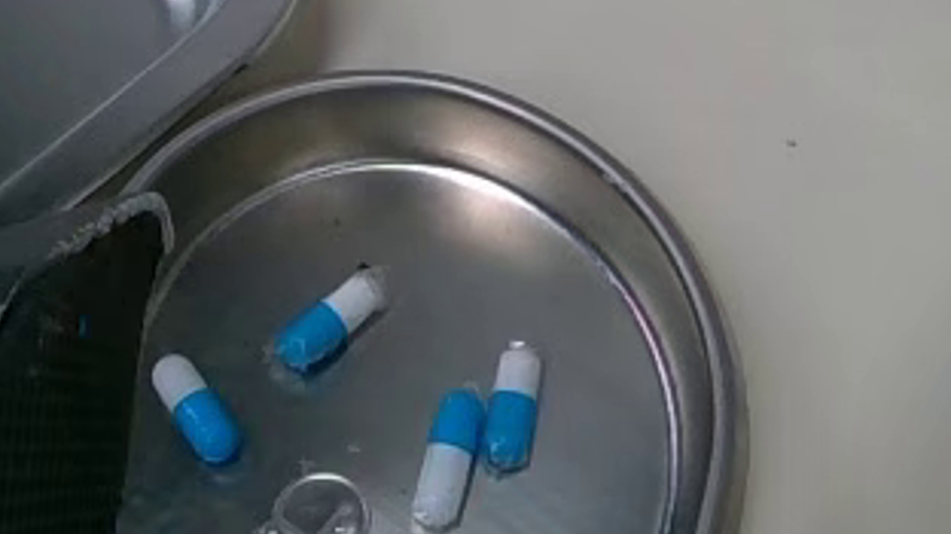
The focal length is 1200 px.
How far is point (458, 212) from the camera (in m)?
0.21
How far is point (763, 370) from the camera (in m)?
0.20
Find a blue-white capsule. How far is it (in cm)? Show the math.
Location: (458, 416)
Edge pixels: (432, 527), (466, 388)
Span in pixels = √((466 - 432)² + (527 - 388)²) = 143 px
Real span ≈ 2.2 cm
Distance from the camera = focal length × real span / span in pixels = 1200 × 2.2 / 143 = 18.5 cm
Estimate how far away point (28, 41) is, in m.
0.24
